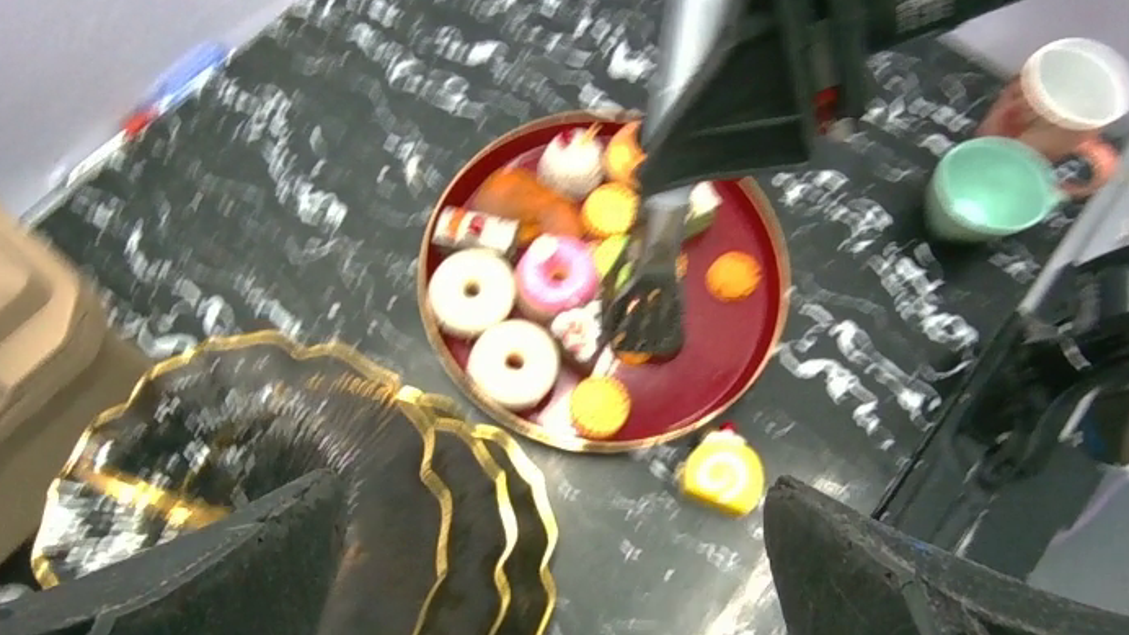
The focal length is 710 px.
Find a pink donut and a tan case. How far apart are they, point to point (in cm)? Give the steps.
Pink donut: at (558, 276), depth ≈ 58.0 cm
Tan case: at (12, 364), depth ≈ 37.6 cm
Gap across the image ≈ 30.5 cm
Depth gap = 58.0 - 37.6 = 20.4 cm
Total distance = √(gap across the image² + depth gap²) = √(30.5² + 20.4²) = 36.7 cm
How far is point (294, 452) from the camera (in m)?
0.31
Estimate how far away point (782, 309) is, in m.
0.57
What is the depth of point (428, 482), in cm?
29.5
